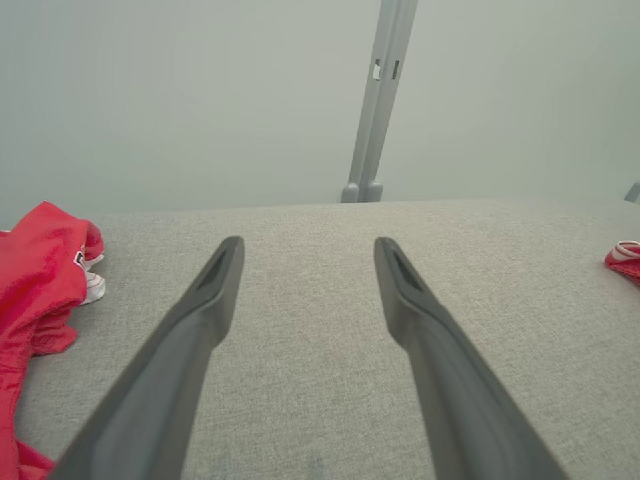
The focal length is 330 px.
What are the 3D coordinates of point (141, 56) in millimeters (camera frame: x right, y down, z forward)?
(-285, -296, 486)

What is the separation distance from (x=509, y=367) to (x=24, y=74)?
0.719 m

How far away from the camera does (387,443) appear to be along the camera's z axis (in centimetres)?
18.5

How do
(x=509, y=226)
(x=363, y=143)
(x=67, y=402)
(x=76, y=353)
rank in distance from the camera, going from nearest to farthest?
(x=67, y=402)
(x=76, y=353)
(x=509, y=226)
(x=363, y=143)

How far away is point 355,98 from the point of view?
24.80 inches

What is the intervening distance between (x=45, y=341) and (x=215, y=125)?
1.584 feet

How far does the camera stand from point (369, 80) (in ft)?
2.024

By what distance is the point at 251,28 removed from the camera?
20.02 inches

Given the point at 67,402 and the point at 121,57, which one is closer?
the point at 67,402

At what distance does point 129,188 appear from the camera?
1.987 feet

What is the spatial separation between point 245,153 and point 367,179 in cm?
28.5

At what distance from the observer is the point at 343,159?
0.705 m

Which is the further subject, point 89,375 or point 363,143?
point 363,143

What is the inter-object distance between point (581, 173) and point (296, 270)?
40.40 inches

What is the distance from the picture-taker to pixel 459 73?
0.663m

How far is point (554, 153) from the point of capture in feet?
2.847

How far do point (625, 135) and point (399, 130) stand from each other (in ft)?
2.285

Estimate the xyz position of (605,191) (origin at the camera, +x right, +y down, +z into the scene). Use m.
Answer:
(0.882, -0.152, 1.023)

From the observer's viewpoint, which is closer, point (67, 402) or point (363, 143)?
point (67, 402)

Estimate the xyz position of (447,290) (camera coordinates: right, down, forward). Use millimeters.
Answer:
(110, 43, 289)

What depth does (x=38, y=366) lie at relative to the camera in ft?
0.617

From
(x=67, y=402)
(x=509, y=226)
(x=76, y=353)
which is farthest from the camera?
(x=509, y=226)

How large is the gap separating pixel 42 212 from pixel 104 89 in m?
0.343
